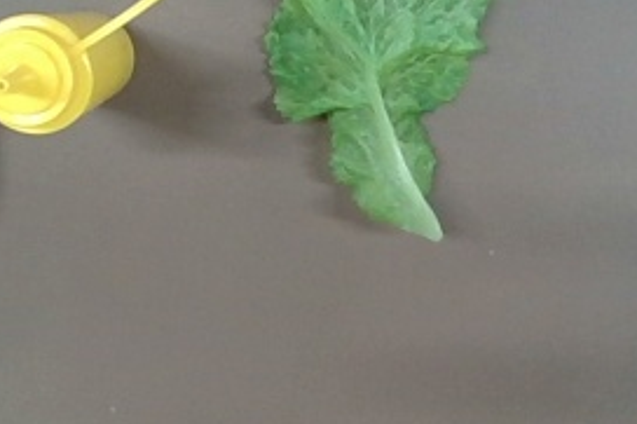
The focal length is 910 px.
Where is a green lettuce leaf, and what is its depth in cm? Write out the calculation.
Pixel: (373, 36)
Opposite edges: (264, 43), (461, 87)
Apparent size = √((461 - 264)² + (87 - 43)²) = 202 px
Physical size ≈ 10.8 cm
Depth = focal length · physical size / apparent size = 910 · 10.8 / 202 = 48.7 cm
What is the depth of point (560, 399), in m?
0.537
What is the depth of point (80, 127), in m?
0.501
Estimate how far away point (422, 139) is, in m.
0.493
